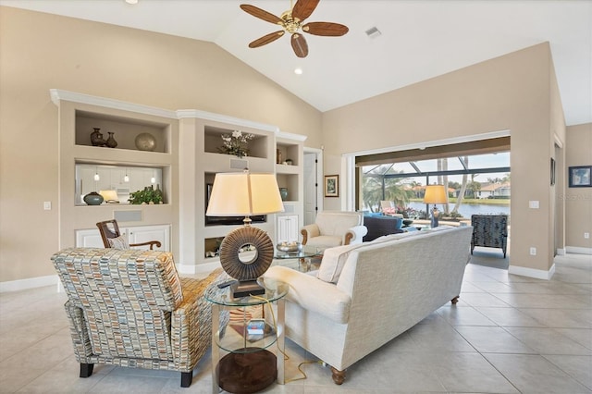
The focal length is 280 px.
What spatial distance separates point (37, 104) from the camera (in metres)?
3.80

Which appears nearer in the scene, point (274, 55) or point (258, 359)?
point (258, 359)

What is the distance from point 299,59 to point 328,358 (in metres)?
5.24

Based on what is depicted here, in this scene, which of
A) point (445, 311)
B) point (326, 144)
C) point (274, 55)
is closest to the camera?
point (445, 311)

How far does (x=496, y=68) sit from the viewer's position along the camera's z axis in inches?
176

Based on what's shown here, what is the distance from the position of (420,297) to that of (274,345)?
1323mm

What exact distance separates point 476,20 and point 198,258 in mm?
5480

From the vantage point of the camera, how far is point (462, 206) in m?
8.30

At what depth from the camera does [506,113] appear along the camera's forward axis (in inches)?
174

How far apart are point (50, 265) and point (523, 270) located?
701 cm

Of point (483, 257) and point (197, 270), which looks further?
point (483, 257)

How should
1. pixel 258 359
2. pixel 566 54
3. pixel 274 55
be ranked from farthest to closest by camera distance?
pixel 274 55, pixel 566 54, pixel 258 359

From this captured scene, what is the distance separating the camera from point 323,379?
188cm

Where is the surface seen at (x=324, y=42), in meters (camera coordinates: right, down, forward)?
(0.50, -2.74, 4.88)

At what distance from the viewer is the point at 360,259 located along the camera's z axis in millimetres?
1702

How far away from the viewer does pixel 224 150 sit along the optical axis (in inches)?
203

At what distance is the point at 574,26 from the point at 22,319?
733 centimetres

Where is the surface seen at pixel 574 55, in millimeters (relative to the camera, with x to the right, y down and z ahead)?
(4104, -2089, 4066)

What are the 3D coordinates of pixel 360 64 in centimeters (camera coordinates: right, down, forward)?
(122, -253, 526)

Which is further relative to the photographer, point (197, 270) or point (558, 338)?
point (197, 270)

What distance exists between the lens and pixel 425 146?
5.59m

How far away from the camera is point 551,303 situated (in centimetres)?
321

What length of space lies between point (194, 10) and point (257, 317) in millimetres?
4565
